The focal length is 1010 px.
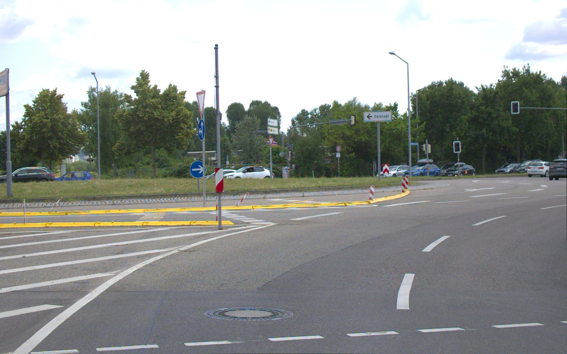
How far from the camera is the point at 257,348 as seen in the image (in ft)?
26.3

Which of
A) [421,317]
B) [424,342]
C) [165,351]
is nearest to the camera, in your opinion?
[165,351]

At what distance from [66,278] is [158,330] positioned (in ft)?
12.8

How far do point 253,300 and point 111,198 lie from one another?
842 inches

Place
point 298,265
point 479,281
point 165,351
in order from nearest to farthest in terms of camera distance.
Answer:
point 165,351, point 479,281, point 298,265

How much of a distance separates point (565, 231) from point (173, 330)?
12.9 metres

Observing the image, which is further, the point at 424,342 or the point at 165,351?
the point at 424,342

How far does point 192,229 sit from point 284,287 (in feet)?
29.5

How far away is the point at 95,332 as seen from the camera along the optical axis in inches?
342

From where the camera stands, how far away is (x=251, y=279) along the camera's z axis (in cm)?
1265

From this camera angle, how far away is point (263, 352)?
791 cm

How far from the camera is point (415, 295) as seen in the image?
11135 millimetres

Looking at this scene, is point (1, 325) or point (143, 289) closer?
point (1, 325)

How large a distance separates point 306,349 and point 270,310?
2.02m

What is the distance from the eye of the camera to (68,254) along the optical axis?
50.4ft

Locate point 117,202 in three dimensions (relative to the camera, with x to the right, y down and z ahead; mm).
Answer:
(-4868, 847, 30096)

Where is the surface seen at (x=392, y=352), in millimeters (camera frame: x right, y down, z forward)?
(875, 1404, 7996)

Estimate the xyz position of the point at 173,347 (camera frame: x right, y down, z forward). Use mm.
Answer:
(-861, 1378, 8034)

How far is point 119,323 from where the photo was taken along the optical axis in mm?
9090

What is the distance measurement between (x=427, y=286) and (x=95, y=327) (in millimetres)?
4562

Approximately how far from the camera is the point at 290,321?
9.30 m

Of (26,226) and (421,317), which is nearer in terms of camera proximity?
(421,317)

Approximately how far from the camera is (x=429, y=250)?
16140 mm
